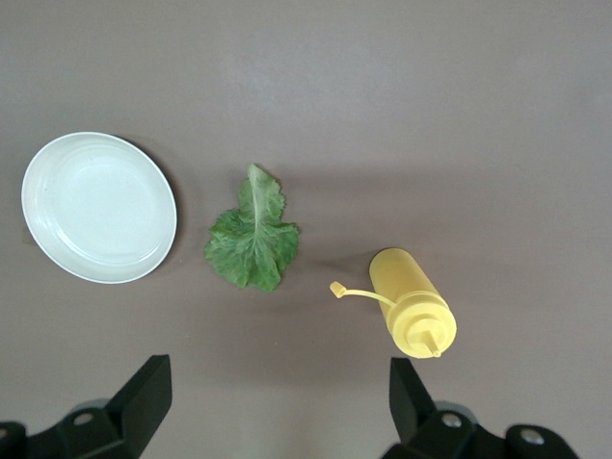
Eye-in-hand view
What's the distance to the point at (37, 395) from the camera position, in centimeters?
58.4 cm

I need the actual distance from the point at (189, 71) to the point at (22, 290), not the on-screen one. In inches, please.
15.6 in

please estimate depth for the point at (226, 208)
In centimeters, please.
49.9 cm

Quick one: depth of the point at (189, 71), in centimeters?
45.4 cm

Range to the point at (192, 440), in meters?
0.600 m

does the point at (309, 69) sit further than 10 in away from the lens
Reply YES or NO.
YES

